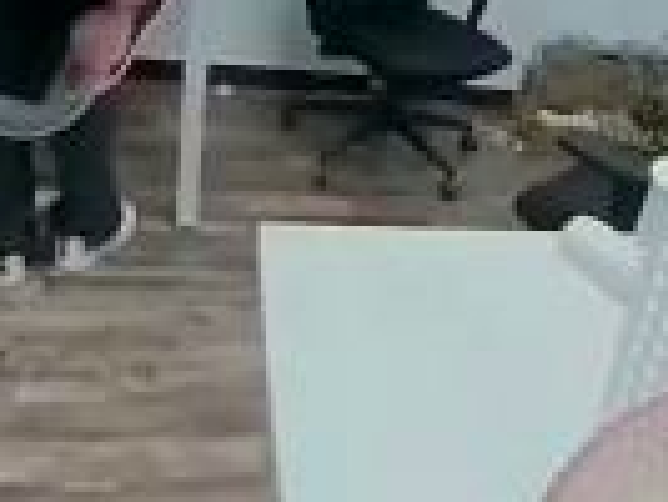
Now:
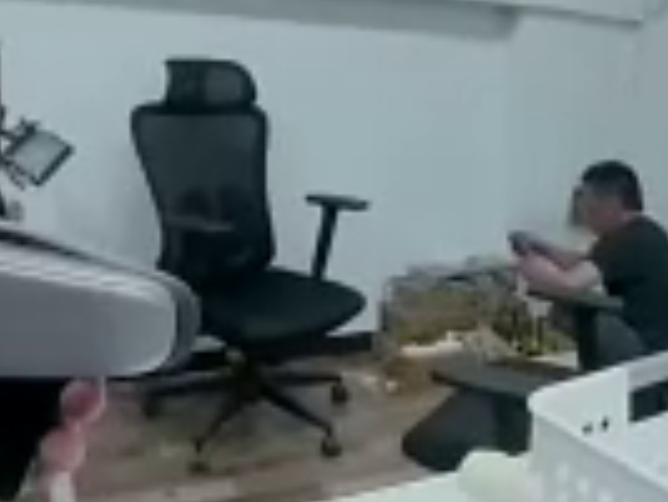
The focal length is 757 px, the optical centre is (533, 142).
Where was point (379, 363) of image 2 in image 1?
[513, 122]
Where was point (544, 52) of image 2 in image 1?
out of view
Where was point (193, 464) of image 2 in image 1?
[316, 177]
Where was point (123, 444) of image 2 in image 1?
[254, 146]
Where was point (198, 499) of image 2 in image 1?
[314, 209]
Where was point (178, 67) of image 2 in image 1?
out of view
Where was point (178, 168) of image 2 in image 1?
out of view
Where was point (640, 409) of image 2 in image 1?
out of view
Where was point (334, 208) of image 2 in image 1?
out of view
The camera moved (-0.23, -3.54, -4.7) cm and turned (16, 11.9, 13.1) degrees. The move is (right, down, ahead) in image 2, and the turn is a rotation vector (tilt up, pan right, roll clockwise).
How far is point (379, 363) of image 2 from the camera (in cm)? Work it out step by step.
In image 1: (513, 122)
Lens distortion: too large to triangulate
Depth by eye ≈ 291.8 cm
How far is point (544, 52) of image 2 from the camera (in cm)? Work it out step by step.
In image 1: out of view, so can't triangulate
Depth by eye ≈ 343.1 cm
